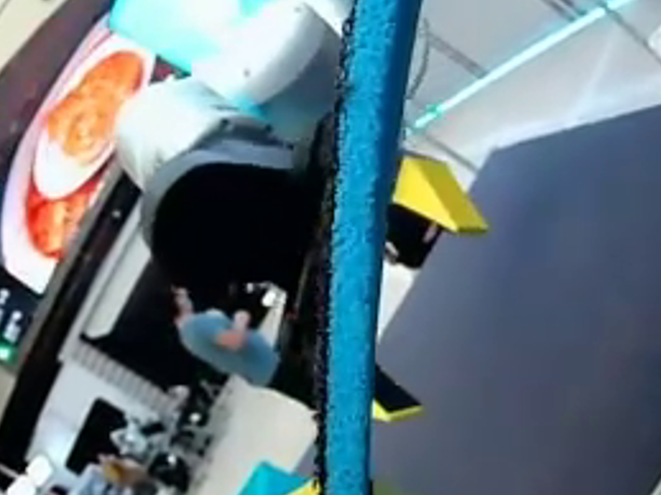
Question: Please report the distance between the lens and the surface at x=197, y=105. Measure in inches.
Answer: 15.0 in.

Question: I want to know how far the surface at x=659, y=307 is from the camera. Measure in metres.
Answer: 0.382 m.

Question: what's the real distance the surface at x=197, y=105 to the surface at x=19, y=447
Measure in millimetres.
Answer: 7463 mm.

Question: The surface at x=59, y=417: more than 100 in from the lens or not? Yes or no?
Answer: Yes.

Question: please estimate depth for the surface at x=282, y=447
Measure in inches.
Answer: 162.6 in.

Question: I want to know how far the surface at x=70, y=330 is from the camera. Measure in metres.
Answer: 6.312 m.

